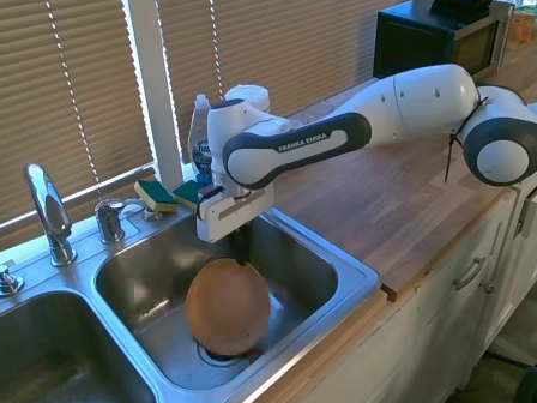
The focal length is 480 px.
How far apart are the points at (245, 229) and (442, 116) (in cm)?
46.9
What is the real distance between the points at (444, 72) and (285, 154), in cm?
27.6
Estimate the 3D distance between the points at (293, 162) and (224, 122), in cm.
17.5
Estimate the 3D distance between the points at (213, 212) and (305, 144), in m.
0.250
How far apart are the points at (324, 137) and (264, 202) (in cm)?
31.5
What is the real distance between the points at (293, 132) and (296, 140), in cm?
1.6
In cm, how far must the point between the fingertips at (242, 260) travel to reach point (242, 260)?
1.7
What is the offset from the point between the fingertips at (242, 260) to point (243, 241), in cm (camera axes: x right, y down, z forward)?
0.4, -4.5, -1.9
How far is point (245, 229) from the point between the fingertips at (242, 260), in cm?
7.6
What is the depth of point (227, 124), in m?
0.882
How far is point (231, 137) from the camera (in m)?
0.889
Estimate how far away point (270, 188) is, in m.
1.027
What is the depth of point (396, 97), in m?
0.752
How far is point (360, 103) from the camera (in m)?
0.764
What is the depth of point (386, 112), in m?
0.756
